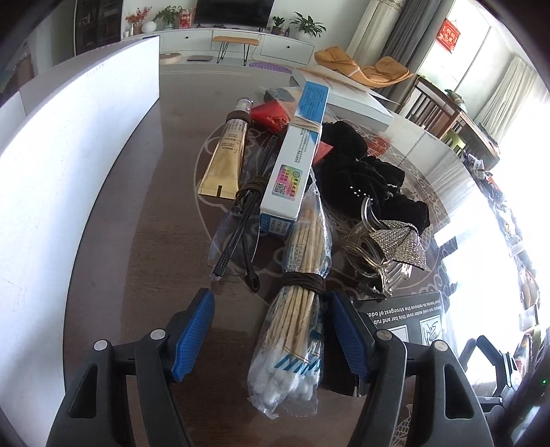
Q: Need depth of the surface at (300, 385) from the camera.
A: around 80mm
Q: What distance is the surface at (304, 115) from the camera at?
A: around 139mm
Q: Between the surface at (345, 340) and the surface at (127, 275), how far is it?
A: around 135mm
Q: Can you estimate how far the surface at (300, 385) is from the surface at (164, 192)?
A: around 162mm
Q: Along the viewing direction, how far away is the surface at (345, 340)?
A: around 85mm
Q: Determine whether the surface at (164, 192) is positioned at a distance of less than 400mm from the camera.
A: yes
